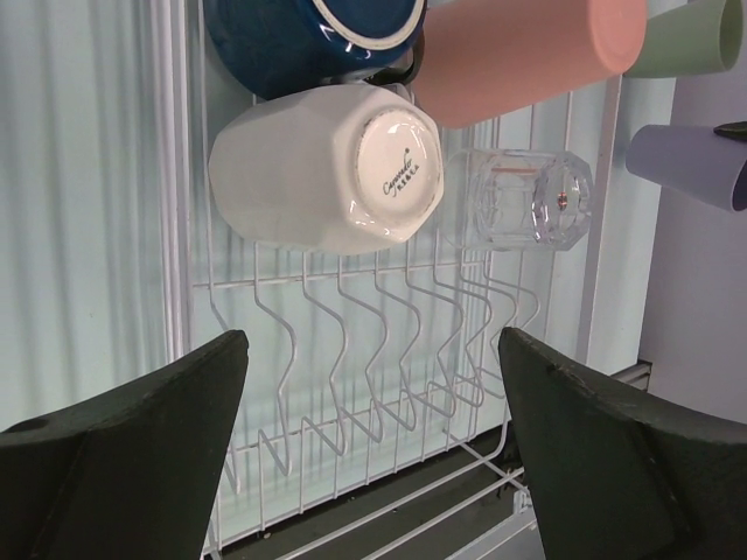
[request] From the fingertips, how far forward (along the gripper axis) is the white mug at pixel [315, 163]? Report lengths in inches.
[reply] 2.7 inches ahead.
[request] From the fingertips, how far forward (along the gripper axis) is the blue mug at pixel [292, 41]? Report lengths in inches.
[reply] 5.2 inches ahead.
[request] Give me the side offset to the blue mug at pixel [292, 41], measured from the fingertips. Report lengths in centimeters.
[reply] I'd say 3.6 centimeters left.
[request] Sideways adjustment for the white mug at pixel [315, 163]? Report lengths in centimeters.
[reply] About 2.2 centimeters left.
